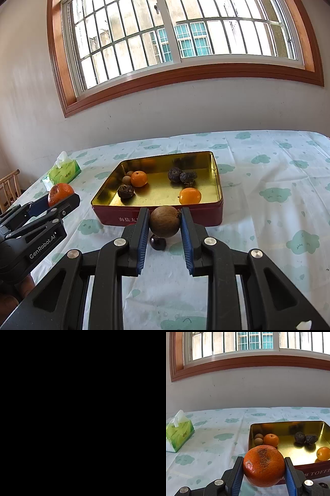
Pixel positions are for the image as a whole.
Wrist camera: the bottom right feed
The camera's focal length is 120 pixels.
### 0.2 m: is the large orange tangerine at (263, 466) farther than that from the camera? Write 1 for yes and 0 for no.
0

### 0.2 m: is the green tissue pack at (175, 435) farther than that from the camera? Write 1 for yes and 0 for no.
1

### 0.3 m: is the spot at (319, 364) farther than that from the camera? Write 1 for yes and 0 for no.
1

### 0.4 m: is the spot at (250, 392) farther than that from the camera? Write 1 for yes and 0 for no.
1

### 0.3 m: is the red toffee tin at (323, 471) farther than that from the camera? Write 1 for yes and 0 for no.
0

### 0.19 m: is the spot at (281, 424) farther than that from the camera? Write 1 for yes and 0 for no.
1

